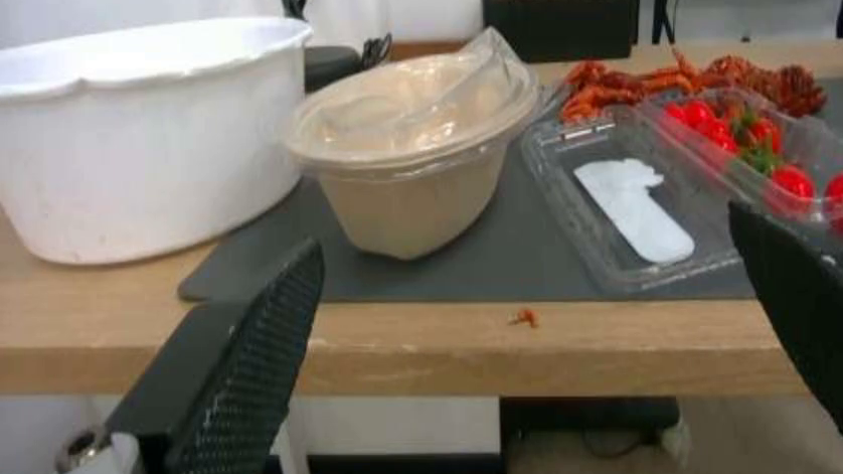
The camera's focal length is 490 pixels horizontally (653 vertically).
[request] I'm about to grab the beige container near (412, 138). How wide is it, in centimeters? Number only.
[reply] 15.3
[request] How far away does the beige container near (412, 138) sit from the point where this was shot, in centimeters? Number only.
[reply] 25.6
